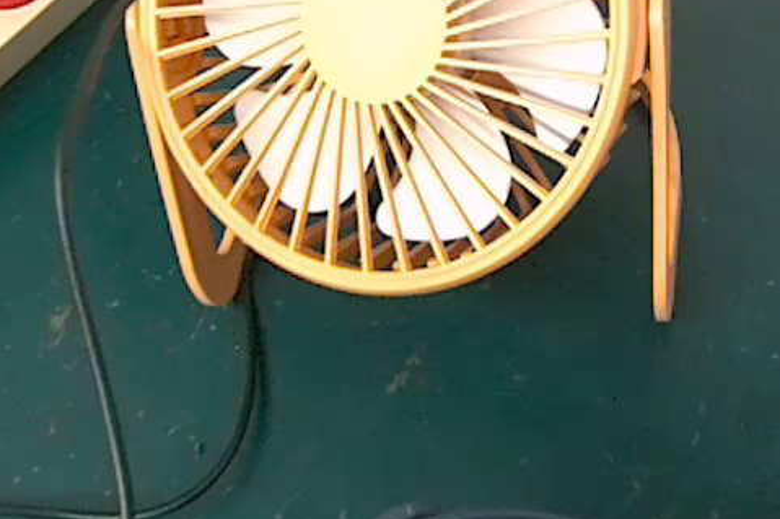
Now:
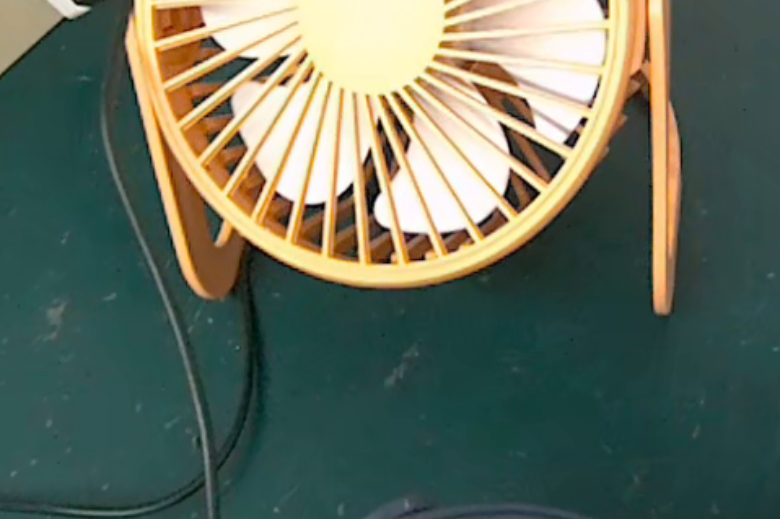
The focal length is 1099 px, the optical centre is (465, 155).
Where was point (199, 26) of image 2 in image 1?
[203, 35]
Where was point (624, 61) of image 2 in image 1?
[625, 70]
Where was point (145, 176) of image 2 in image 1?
[149, 185]
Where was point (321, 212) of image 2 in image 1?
[323, 220]
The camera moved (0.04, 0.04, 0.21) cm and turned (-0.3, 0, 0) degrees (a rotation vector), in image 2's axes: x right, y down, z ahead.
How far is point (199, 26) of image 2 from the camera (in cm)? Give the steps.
In image 1: (203, 35)
Lens distortion: small, but non-square pixels can throw off triangulation
Estimated depth ≈ 29.8 cm
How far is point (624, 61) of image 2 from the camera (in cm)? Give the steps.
In image 1: (625, 70)
Lens distortion: small
Corrected for the turn = (625, 70) rotated by (0.3, 0, 0) degrees = (625, 64)
Shift in y = 64 − 61 = 3 px, too small to triangulate
Estimated depth ≈ 26.9 cm
